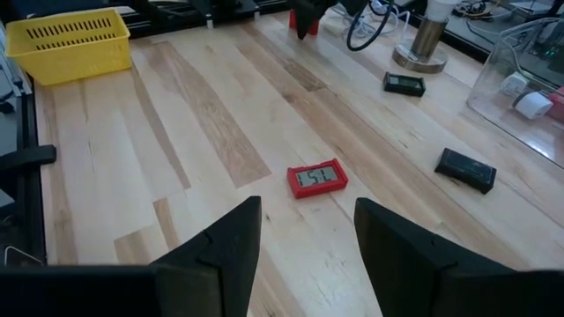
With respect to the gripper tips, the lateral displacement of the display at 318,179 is 0.03 meters right.
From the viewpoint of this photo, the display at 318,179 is 0.32 meters away.
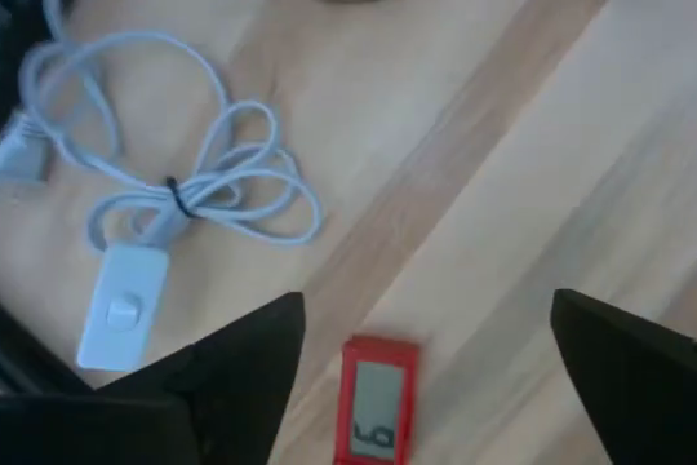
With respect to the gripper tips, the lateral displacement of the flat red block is 0.02 meters left.
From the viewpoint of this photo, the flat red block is 0.20 meters away.
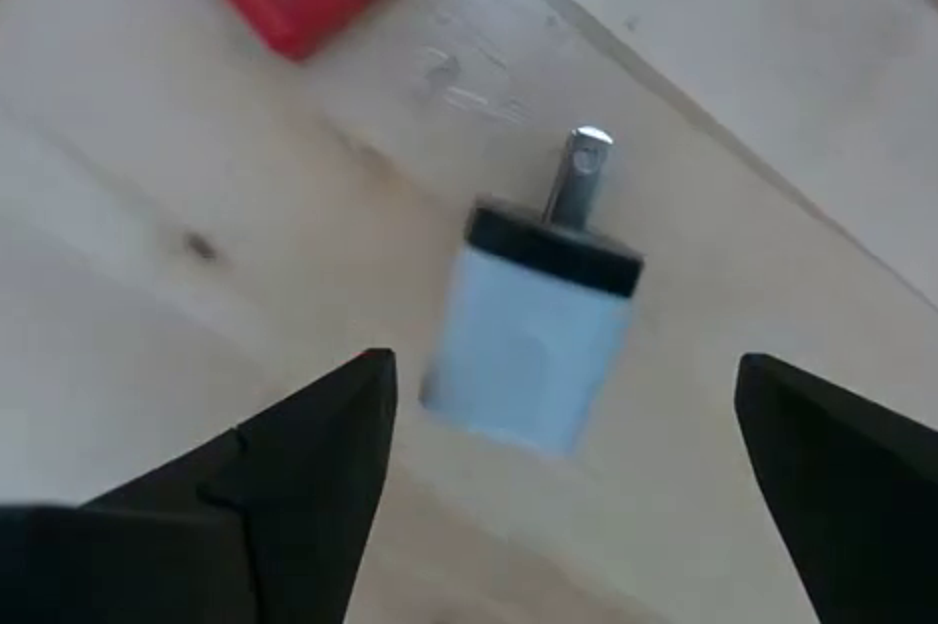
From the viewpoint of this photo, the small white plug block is 0.09 meters away.
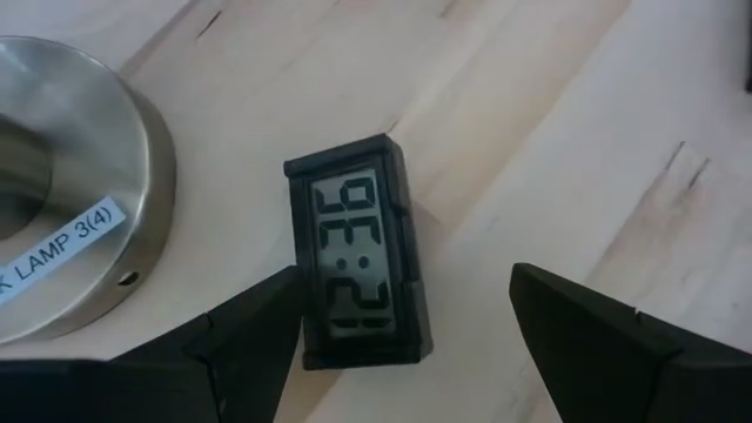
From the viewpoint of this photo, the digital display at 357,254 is 0.11 meters away.
